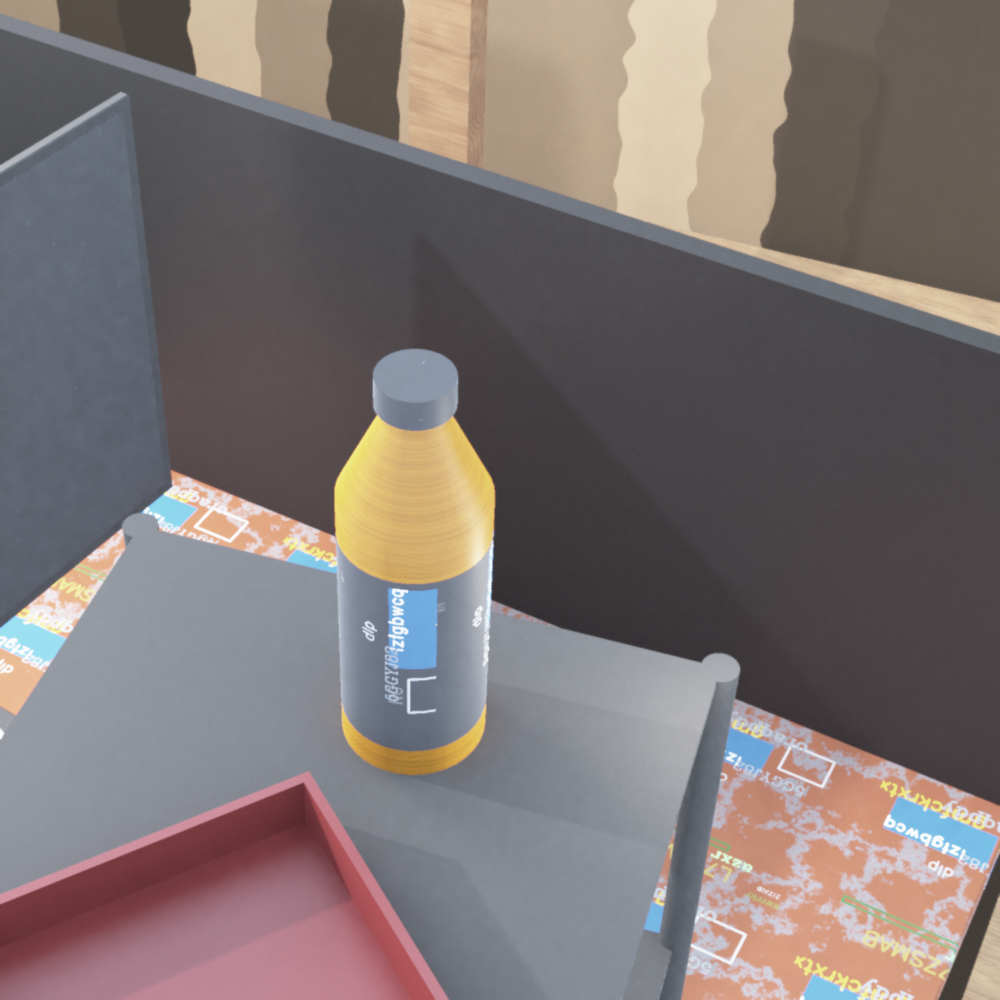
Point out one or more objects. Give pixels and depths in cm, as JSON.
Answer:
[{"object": "bottle", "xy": [414, 574], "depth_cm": 69.7}]

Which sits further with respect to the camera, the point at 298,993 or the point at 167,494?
the point at 167,494

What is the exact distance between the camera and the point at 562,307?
145.5cm

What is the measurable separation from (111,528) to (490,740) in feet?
2.747

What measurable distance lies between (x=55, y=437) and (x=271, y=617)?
662mm

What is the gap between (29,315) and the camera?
136.3 cm

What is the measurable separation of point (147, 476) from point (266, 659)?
2.574 ft

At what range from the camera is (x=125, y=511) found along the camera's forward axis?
5.146ft

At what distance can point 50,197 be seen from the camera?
1331mm

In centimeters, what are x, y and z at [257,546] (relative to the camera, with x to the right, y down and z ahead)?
(-22.2, 4.3, 174.5)

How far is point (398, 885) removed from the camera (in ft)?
2.412

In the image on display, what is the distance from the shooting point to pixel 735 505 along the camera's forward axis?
149.2 centimetres

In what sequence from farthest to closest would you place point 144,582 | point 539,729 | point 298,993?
point 144,582 → point 539,729 → point 298,993

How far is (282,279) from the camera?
5.198 feet

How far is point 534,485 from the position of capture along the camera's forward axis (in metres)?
1.588

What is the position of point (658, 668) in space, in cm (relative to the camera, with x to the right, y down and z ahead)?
(6.8, 7.3, 82.3)

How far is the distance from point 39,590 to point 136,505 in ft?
0.375

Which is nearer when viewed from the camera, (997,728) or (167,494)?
(997,728)
